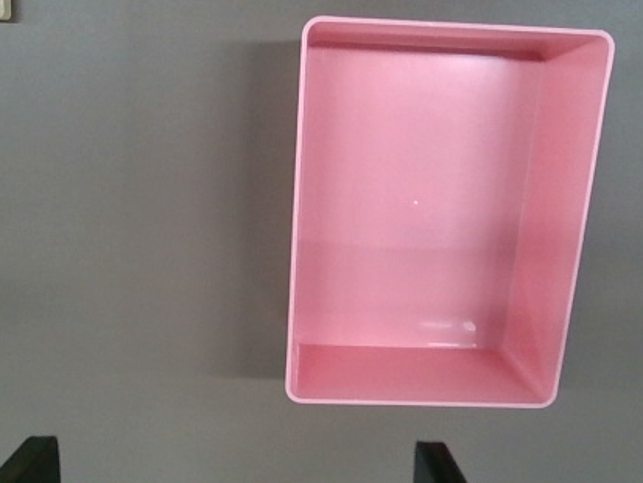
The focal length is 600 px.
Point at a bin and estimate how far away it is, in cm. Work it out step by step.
Pixel: (567, 232)
Endpoints: (293, 208), (584, 222)
Apparent size = √((584 − 293)² + (222 − 208)²) = 291 px
Real size ≈ 25.6 cm
Distance = focal length × real size / apparent size = 600 × 25.6 / 291 = 52.8 cm
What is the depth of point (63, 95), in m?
0.558
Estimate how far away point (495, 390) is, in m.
0.550
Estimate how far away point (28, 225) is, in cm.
58.7
